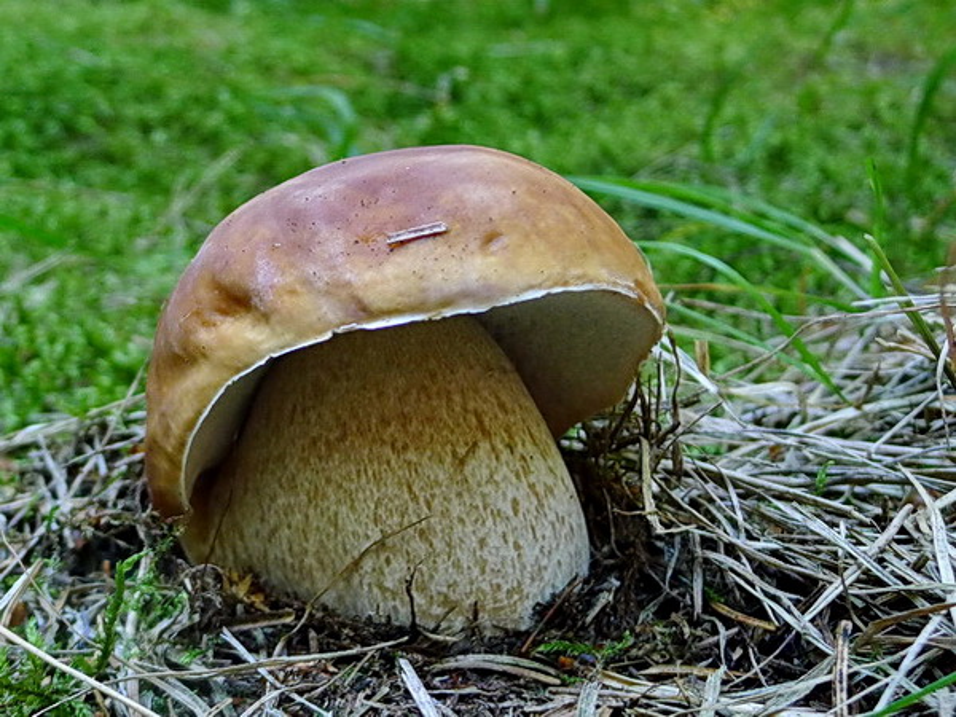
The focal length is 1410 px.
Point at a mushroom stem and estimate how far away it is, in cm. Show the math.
Location: (397, 481)
Endpoints: (199, 481), (579, 504)
Span in the image = sqrt((579 - 199)**2 + (504 - 481)**2) = 381 px
True span ~ 8.6 cm
Depth = focal length * true span / span in the image = 1410 * 8.6 / 381 = 31.8 cm
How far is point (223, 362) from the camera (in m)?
0.282
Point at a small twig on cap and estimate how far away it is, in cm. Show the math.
Location: (416, 233)
Endpoints: (386, 239), (446, 227)
Span in the image = sqrt((446 - 386)**2 + (239 - 227)**2) = 61 px
True span ~ 1.2 cm
Depth = focal length * true span / span in the image = 1410 * 1.2 / 61 = 27.7 cm
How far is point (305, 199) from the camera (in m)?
0.291
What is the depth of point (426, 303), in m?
0.271
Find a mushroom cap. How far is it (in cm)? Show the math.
Location: (380, 284)
Endpoints: (155, 341), (633, 246)
Span in the image = sqrt((633 - 155)**2 + (341 - 246)**2) = 487 px
True span ~ 9.9 cm
Depth = focal length * true span / span in the image = 1410 * 9.9 / 487 = 28.7 cm
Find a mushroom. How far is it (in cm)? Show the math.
Location: (395, 384)
Endpoints: (190, 556), (606, 217)
Span in the image = sqrt((606 - 190)**2 + (556 - 217)**2) = 537 px
True span ~ 12.0 cm
Depth = focal length * true span / span in the image = 1410 * 12.0 / 537 = 31.5 cm
